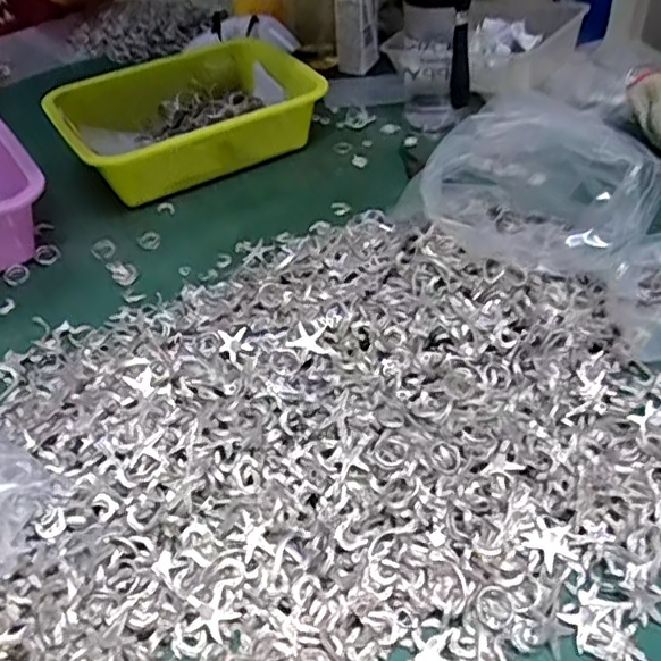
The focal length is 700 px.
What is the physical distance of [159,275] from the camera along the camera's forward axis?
623mm

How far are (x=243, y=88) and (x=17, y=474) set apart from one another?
1.874 ft

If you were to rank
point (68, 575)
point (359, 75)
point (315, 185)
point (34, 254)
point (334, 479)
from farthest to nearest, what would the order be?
point (359, 75)
point (315, 185)
point (34, 254)
point (334, 479)
point (68, 575)

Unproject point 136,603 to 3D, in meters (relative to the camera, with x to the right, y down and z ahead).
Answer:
(-0.106, 0.149, 0.380)

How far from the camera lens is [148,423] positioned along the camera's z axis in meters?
0.442

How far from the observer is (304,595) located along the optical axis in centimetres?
38.1

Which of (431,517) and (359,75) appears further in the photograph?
(359,75)

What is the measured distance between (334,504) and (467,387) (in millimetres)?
113

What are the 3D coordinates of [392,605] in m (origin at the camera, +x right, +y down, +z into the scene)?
(0.034, 0.151, 0.382)

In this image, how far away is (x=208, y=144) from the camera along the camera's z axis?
0.705 meters

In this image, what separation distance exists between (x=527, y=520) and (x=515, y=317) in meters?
0.151

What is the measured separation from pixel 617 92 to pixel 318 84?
31.9 cm

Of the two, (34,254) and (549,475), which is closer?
(549,475)

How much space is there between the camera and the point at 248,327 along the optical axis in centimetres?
50.5

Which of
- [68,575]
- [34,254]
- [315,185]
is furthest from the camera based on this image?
[315,185]

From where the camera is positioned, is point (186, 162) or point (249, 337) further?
point (186, 162)

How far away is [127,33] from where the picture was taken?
1015 millimetres

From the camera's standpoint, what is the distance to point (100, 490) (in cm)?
42.1

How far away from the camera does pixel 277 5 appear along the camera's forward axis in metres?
0.895

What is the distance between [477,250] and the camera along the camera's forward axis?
52.2 cm

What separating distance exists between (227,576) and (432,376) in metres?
0.182

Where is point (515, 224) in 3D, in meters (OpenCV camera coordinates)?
(0.163, -0.094, 0.613)

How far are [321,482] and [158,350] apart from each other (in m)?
0.159
